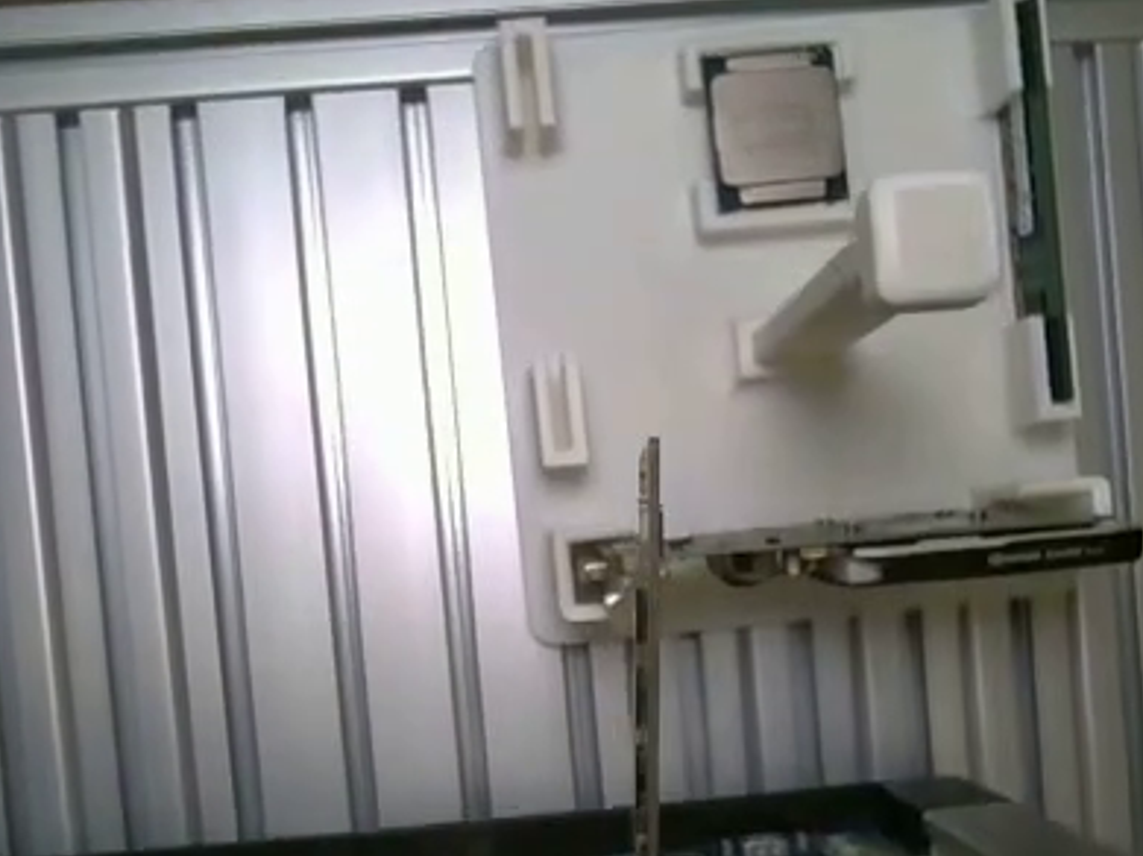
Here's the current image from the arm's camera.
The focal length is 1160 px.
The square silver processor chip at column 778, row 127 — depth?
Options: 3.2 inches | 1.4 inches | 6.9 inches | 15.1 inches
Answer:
15.1 inches
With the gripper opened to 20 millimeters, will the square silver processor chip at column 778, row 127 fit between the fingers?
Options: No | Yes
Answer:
No
